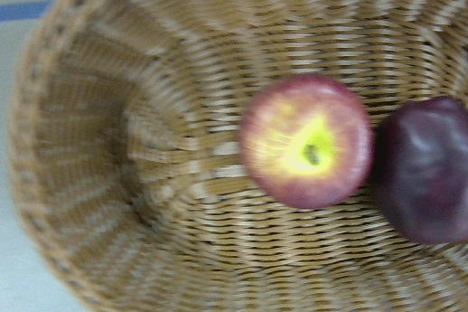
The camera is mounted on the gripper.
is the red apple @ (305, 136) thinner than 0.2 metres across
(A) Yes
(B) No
A
